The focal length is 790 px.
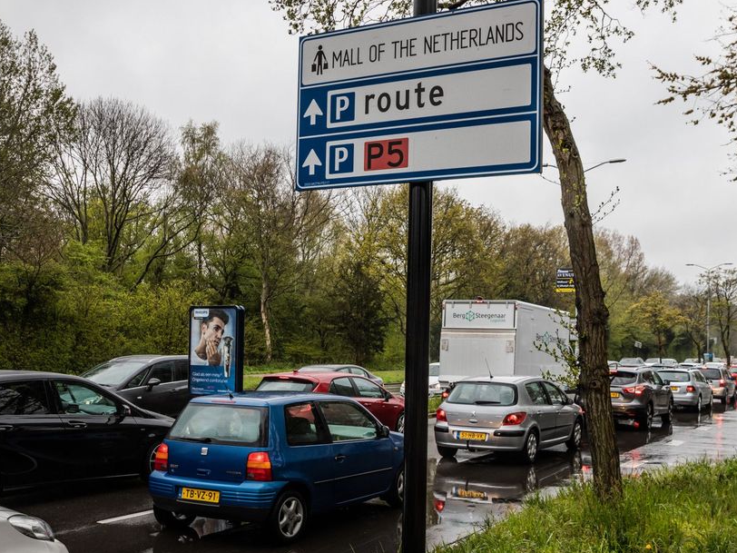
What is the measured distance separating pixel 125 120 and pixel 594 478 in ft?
121

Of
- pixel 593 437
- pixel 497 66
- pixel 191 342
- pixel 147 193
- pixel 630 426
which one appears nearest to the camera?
pixel 497 66

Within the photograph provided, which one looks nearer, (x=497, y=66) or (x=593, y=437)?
(x=497, y=66)

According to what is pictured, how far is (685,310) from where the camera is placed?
3113 inches

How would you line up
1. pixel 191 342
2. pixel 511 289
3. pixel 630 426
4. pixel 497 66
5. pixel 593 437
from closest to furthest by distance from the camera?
pixel 497 66 < pixel 593 437 < pixel 191 342 < pixel 630 426 < pixel 511 289

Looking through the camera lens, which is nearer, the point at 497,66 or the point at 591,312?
the point at 497,66

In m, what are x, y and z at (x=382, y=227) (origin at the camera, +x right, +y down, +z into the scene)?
(0.77, -2.66, 43.16)

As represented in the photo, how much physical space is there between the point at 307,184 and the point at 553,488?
8.71 metres

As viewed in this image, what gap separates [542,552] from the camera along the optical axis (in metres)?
5.71

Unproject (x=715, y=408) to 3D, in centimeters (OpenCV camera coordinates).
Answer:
(1329, 504, 3036)

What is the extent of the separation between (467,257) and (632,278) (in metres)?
35.0

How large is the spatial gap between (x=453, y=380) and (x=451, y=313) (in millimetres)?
2018

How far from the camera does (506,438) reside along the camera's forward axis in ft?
45.0

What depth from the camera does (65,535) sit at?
8.02m

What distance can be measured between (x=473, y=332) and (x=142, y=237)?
26.2 metres

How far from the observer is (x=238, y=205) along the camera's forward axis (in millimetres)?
45256

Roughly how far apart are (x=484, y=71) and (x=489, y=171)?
49 cm

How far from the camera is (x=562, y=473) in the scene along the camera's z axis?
1312 cm

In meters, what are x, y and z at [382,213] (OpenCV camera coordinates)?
(0.77, -3.43, 43.51)

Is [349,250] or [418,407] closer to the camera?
[418,407]

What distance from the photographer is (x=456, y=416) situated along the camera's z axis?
14.2 meters

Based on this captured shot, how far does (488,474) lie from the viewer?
1291cm

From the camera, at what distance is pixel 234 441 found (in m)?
7.89
